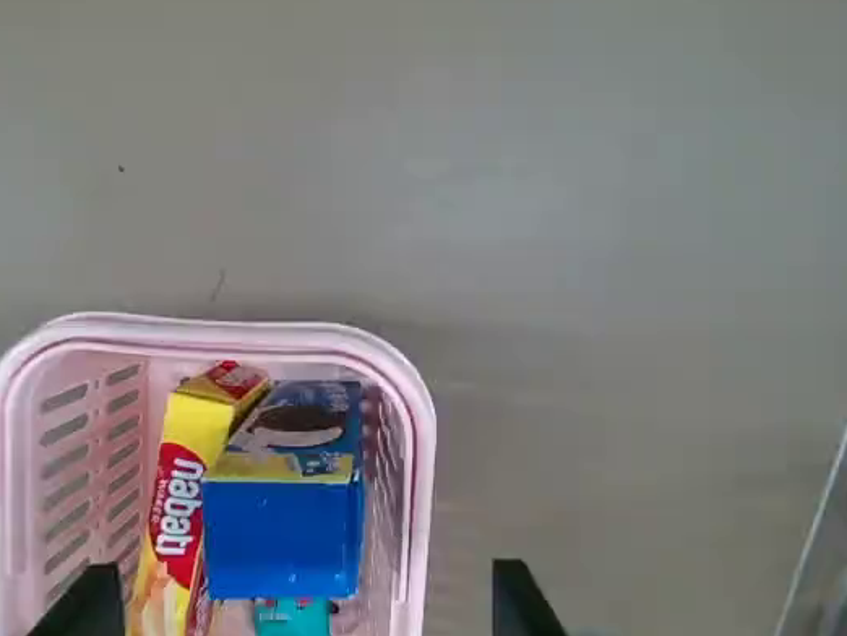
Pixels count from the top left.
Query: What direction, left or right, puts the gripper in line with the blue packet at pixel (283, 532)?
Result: Left
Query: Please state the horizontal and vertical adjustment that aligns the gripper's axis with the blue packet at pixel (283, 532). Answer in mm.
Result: Left by 18 mm, then down by 32 mm
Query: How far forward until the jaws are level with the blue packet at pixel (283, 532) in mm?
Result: ~92 mm
